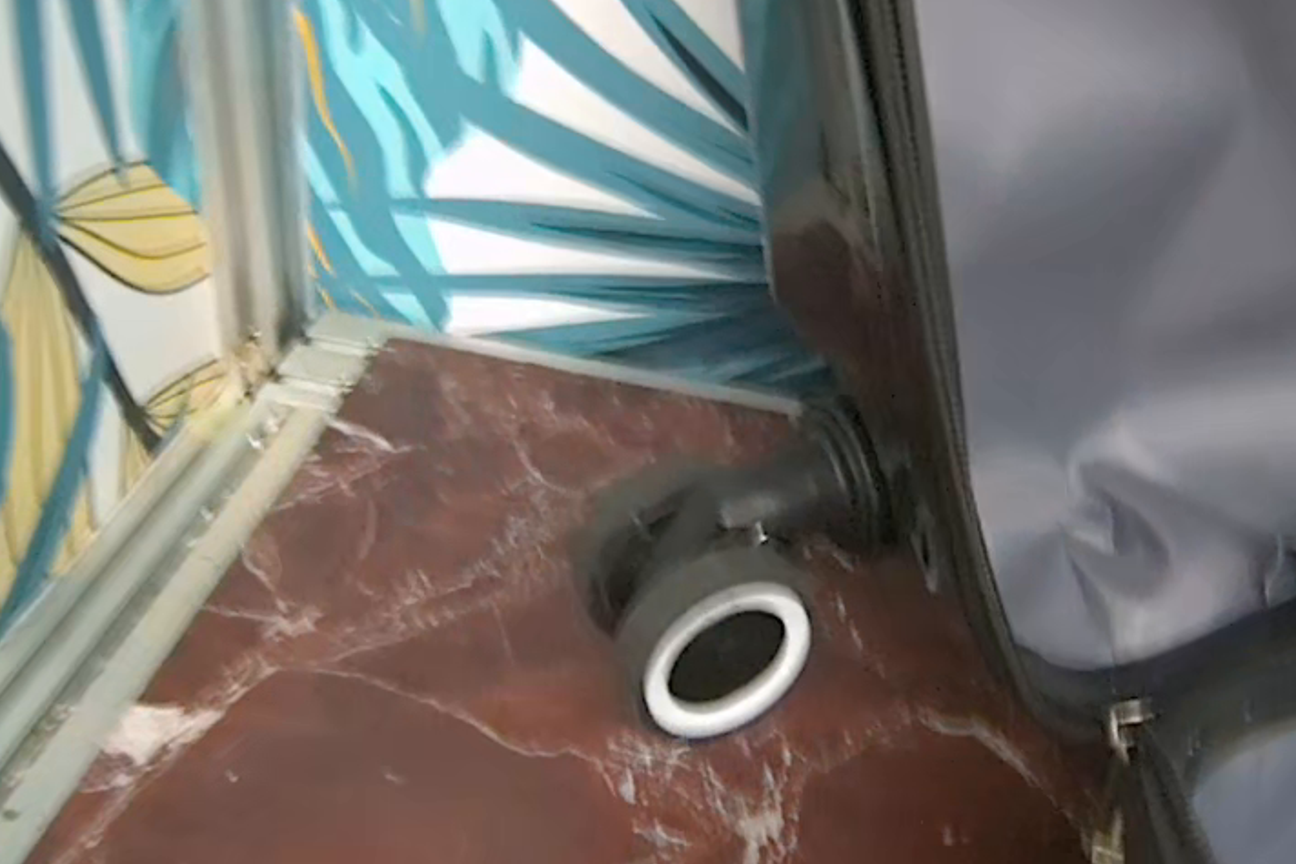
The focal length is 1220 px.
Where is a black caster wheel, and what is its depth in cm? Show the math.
Location: (716, 630)
Edges: (621, 667), (813, 616)
Size in the image = sqrt((813 - 621)^2 + (667 - 616)^2) = 199 px
Physical size ≈ 5.0 cm
Distance = focal length * physical size / size in the image = 1220 * 5.0 / 199 = 30.7 cm
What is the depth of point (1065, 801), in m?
0.38
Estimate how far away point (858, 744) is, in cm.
38.5
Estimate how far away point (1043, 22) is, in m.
0.26
